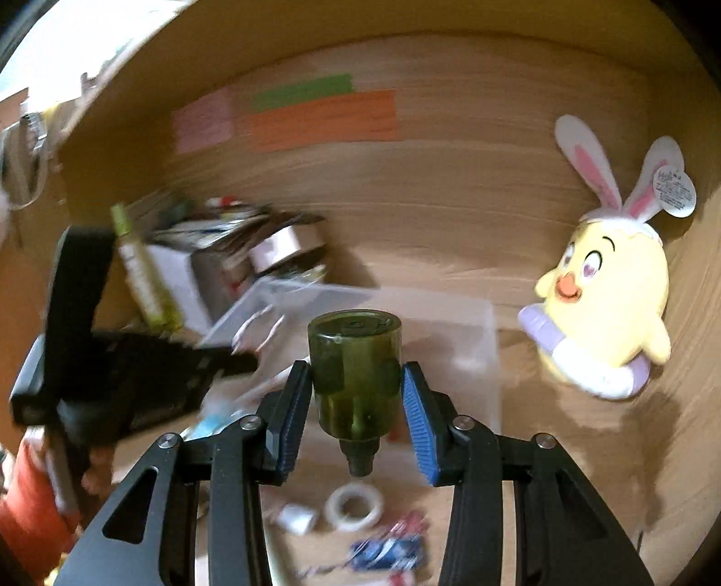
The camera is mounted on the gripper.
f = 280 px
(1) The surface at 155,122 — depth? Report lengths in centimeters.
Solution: 36.0
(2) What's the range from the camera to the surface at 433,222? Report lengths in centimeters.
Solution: 33.3
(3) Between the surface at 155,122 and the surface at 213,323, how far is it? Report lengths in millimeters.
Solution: 420
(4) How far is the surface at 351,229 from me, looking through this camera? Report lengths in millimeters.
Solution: 376
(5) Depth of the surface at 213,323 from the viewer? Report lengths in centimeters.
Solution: 35.0
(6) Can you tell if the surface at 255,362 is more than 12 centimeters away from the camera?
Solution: Yep.
